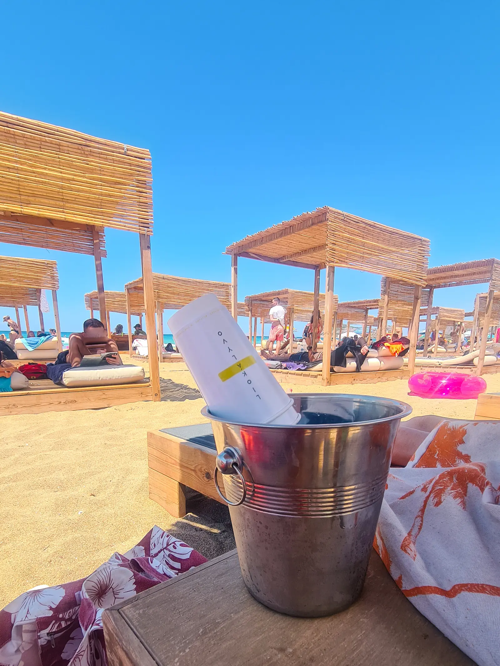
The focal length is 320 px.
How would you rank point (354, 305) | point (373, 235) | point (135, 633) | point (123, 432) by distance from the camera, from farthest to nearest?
point (354, 305) → point (373, 235) → point (123, 432) → point (135, 633)

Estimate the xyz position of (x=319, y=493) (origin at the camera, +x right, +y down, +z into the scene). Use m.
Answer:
(0.13, 0.30, 0.58)

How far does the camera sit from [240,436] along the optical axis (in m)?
0.59

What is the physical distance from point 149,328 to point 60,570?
356 centimetres

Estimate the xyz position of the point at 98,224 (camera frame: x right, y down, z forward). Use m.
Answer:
(-1.96, -1.41, 4.10)

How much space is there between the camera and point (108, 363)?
5188 mm

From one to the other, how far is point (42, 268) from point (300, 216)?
853 cm

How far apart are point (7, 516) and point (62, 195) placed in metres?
3.66

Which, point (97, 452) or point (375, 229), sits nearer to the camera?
point (97, 452)

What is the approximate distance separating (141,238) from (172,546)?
423cm

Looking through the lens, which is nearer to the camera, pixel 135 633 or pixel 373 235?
pixel 135 633

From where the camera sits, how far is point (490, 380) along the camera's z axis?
24.6ft

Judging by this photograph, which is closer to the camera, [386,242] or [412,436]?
[412,436]

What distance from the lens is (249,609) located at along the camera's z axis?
0.65 m

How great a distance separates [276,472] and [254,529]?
6.1 inches

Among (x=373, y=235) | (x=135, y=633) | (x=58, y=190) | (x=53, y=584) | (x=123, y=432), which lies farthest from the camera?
(x=373, y=235)

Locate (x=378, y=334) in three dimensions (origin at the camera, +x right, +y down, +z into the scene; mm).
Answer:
(5213, 44, 12836)

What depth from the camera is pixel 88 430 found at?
324 centimetres

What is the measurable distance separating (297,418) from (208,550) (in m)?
1.13

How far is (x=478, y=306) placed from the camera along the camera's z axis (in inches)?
544

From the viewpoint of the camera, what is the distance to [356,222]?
606 cm

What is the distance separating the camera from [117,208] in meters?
4.27

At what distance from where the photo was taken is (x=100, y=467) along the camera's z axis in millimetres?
2369
